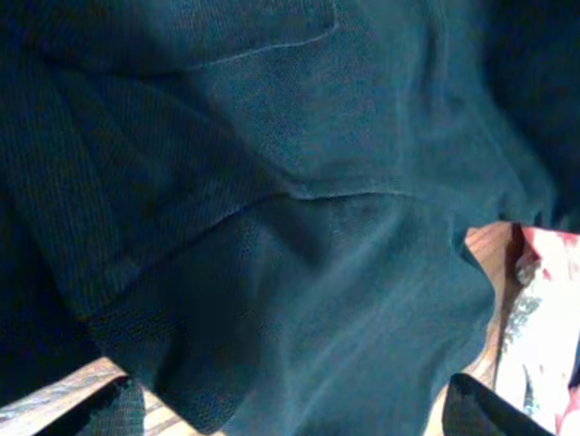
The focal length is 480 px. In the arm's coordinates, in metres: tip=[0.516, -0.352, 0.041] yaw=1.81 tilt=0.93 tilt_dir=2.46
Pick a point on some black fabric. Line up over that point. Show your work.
Black fabric: at (179, 156)
Going straight down, the gripper lands at: (220, 381)
Gap right in the picture ≈ -0.008 m
Gap up in the picture ≈ 0.050 m
Picture right, in the arm's axes = (cos(yaw), sin(yaw)) = (cos(1.81), sin(1.81)) = (-0.237, 0.972)
Picture up, in the arm's axes = (-sin(yaw), cos(yaw)) = (-0.972, -0.237)
Move = gap right × picture right + gap up × picture up = -0.008 × (-0.237, 0.972) + 0.050 × (-0.972, -0.237) = (-0.047, -0.020) m
New position = tip + move = (0.516, -0.352) + (-0.047, -0.020) = (0.469, -0.372) m
Distance to move = √((-0.047)² + (-0.020)²) = 0.051 m
Lined up before the move (within 0.02 m)? 0.051 ≥ 0.02, so no
